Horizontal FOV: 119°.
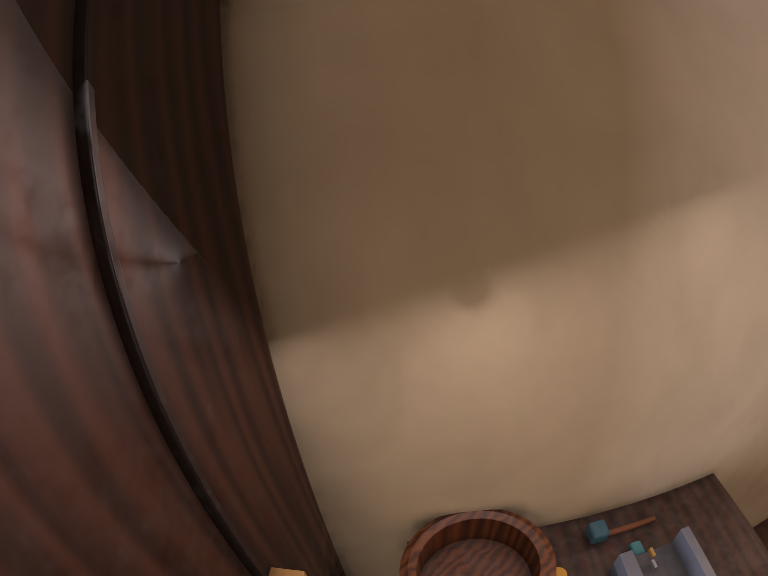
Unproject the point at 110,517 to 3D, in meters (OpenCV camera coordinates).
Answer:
(-0.232, 0.195, 0.209)

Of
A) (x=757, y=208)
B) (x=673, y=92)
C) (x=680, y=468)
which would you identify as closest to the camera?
(x=673, y=92)

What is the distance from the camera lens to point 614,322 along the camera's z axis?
2.100ft

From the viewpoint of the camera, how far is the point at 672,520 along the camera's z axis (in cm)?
72.2

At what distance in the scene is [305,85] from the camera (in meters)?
0.53

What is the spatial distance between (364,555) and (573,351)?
0.87m

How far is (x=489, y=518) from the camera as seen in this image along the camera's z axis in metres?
0.81

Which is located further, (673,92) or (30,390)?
(673,92)

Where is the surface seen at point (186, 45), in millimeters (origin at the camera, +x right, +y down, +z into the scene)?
(-261, -320, 365)

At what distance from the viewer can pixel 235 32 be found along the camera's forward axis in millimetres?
495

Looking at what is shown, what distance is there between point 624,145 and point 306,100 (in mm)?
556

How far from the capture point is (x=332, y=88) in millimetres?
529

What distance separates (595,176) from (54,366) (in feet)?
2.47

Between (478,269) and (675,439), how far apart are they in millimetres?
812

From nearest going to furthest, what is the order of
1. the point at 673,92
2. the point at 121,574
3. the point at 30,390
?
the point at 30,390
the point at 121,574
the point at 673,92

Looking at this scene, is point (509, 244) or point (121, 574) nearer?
point (121, 574)

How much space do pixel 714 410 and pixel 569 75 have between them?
977 mm

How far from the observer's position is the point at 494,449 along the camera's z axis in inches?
29.78

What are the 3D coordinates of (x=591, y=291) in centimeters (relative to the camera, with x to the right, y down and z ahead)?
(39.1, 0.7, 62.1)

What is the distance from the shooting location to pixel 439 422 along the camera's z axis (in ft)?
2.41

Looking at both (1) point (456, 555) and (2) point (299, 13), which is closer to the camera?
(2) point (299, 13)

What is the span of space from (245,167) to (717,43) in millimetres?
998

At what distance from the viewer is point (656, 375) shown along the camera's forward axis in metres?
0.68
